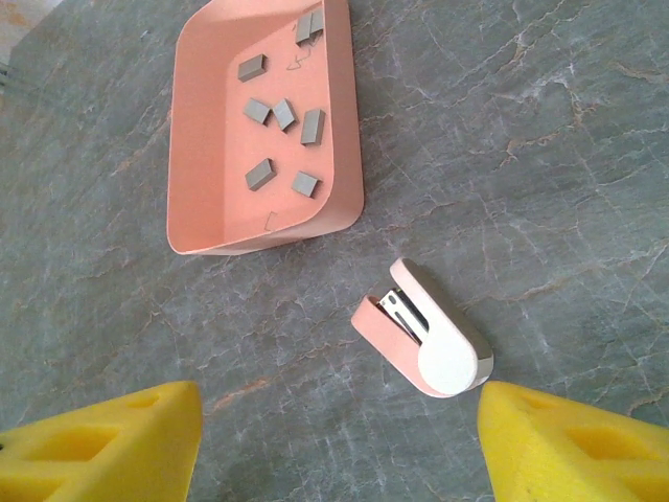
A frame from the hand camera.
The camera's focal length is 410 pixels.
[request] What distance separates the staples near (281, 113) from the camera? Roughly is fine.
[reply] 0.28 metres.
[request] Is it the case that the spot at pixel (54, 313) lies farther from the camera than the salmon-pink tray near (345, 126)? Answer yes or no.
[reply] Yes.
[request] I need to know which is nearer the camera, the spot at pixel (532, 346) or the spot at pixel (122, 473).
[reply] The spot at pixel (122, 473).
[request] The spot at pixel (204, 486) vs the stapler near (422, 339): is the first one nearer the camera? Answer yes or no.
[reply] No.
